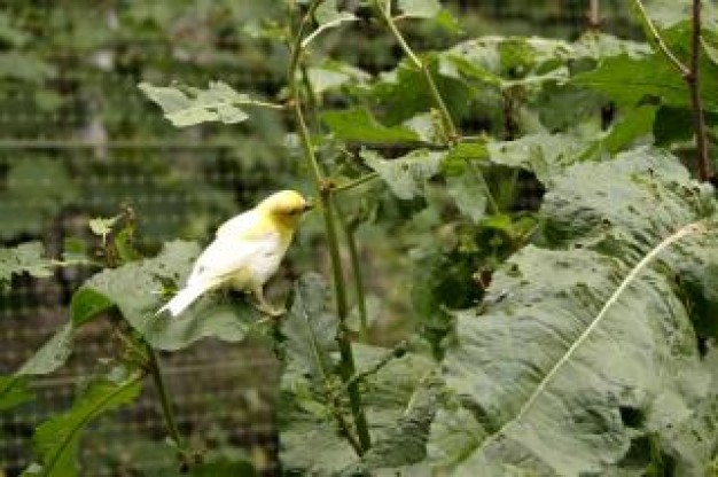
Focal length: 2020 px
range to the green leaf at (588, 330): 3.9 feet
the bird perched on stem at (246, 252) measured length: 0.4 feet
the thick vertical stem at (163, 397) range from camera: 5.0 feet
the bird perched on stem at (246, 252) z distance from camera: 4.6 feet
